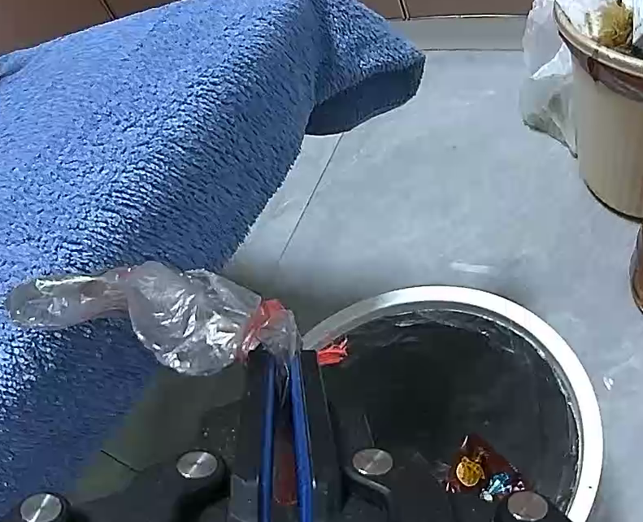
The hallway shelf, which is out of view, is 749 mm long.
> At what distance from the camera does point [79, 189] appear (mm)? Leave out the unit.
222
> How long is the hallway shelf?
The hallway shelf is 749 mm long.
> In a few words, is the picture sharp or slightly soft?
Slightly soft, but readable
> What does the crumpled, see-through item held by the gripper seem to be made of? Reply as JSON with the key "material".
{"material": "clear plastic"}
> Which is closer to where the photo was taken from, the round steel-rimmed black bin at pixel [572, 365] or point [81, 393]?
point [81, 393]
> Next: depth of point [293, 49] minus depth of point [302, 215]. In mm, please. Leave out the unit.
-539
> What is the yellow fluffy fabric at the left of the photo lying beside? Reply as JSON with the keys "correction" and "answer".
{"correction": "The fluffy fabric is blue, not yellow", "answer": "It is beside a grey floor"}
